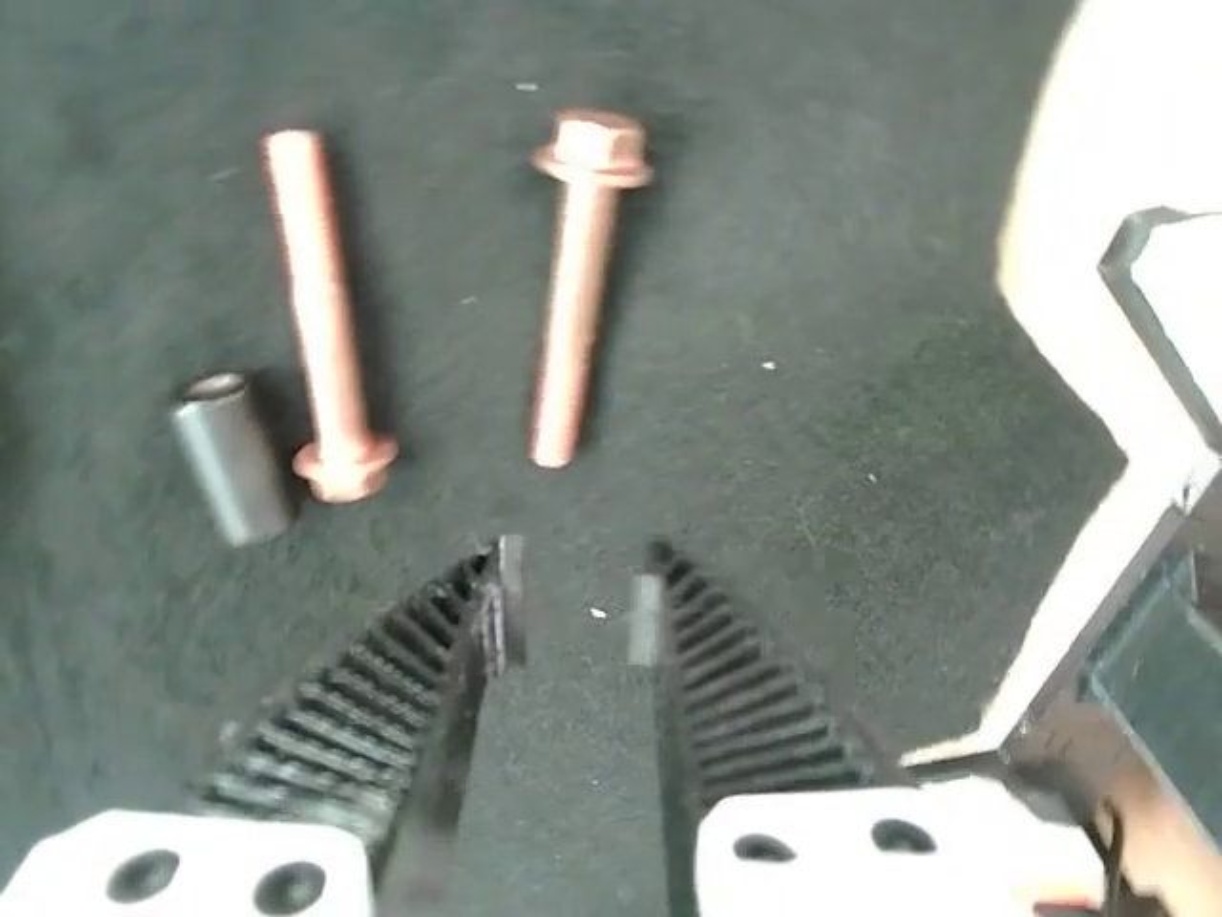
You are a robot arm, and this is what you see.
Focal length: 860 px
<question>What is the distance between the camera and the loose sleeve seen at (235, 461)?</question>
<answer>Roughly 7.4 inches.</answer>
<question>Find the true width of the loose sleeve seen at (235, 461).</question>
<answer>Roughly 0.7 inches.</answer>
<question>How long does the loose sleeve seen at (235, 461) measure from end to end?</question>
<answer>Estimated 1.5 inches.</answer>
